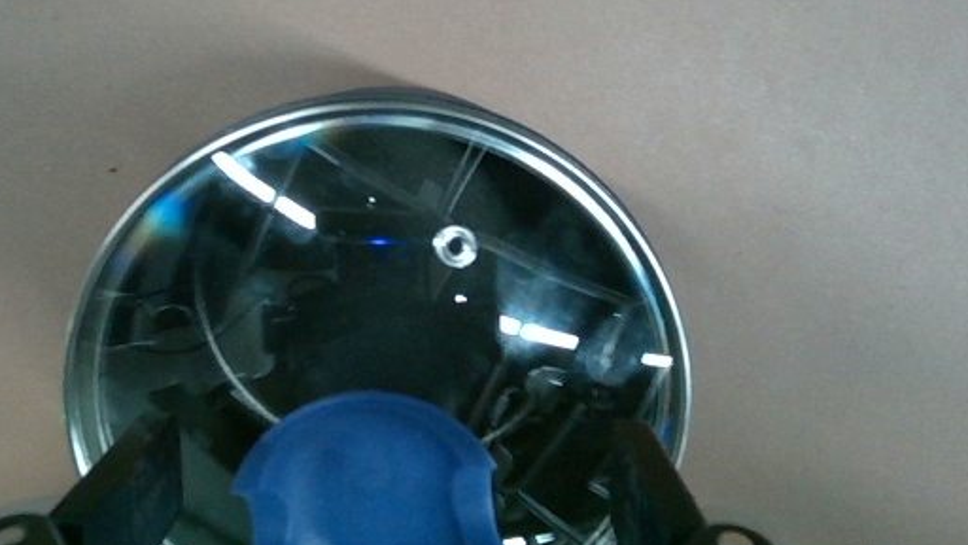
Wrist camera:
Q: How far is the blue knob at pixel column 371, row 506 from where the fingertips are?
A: 1 cm
